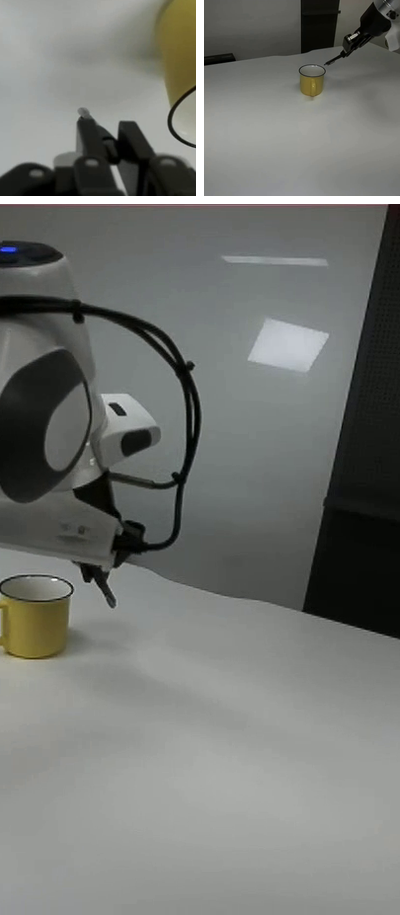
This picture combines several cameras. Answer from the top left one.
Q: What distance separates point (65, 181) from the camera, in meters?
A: From the lens, point (65, 181) is about 0.127 m away.
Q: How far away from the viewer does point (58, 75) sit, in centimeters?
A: Point (58, 75) appears at a camera distance of 35.0 cm.
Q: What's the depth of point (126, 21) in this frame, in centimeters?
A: In this image, the depth of point (126, 21) is roughly 30.4 cm.
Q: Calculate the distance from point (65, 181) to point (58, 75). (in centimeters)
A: Point (65, 181) and point (58, 75) are 23.0 cm apart.
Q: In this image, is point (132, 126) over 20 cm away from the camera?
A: No
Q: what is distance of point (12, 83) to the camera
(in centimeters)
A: The range from the camera to point (12, 83) is 35.3 cm.
